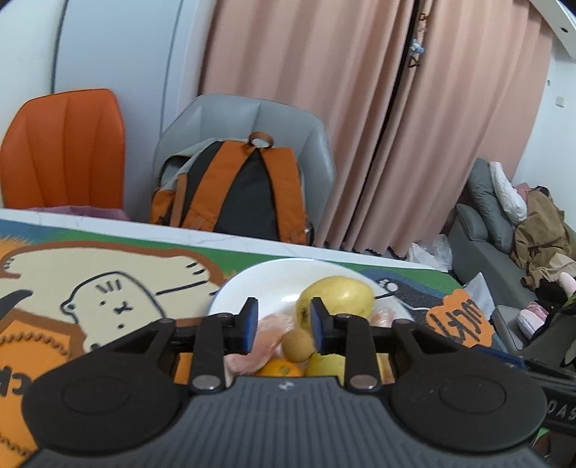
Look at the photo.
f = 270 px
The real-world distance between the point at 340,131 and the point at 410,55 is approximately 61 cm.
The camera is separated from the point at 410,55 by 107 cm.
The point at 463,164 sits 152 cm from the camera.
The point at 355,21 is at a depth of 97 cm.
